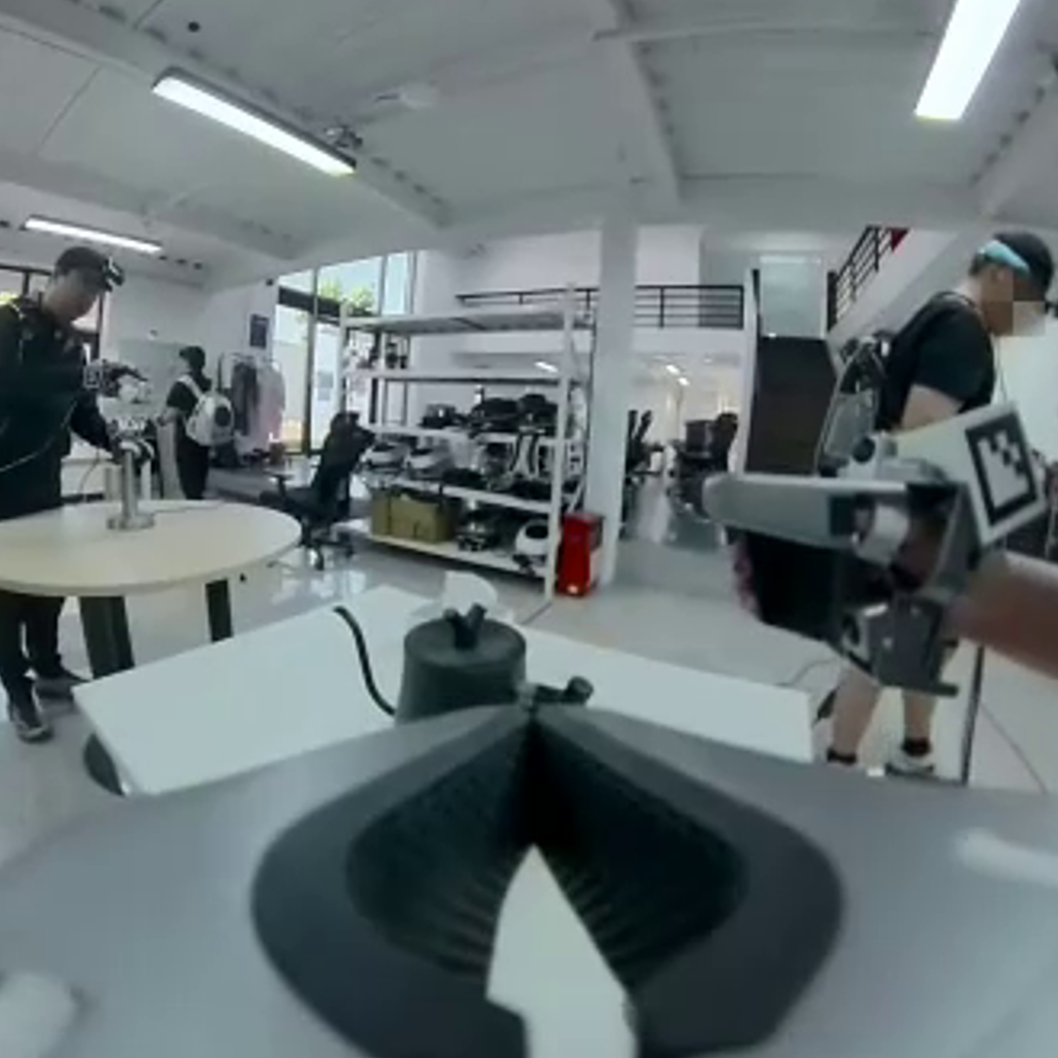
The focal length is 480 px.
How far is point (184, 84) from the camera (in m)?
1.48
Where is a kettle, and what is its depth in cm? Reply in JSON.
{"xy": [456, 662], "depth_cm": 35.2}
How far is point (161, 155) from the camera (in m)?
2.53
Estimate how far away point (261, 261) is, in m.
4.56
